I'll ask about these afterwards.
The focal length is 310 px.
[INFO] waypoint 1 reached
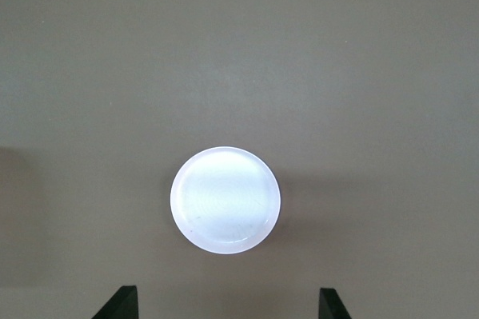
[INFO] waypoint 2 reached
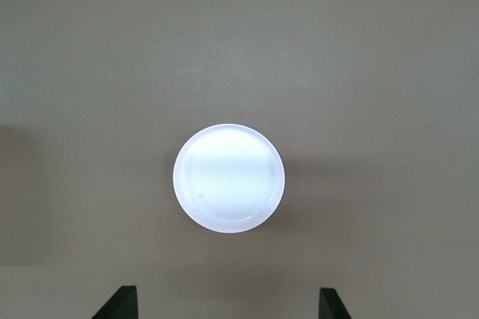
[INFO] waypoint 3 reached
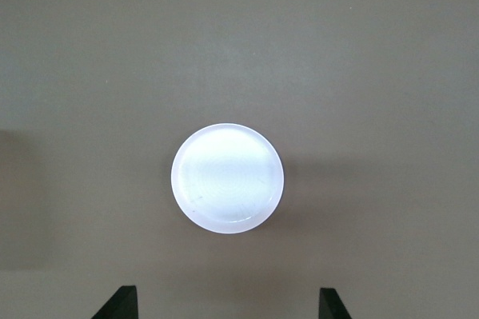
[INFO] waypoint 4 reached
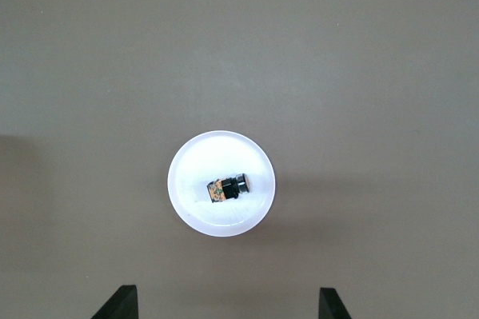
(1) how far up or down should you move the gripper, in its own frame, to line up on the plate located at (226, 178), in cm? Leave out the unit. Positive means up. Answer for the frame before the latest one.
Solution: 2.5
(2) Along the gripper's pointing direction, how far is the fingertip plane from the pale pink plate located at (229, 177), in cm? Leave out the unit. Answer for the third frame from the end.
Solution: 36.8
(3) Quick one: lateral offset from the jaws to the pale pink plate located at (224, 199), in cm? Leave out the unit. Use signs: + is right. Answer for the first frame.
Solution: -3.2
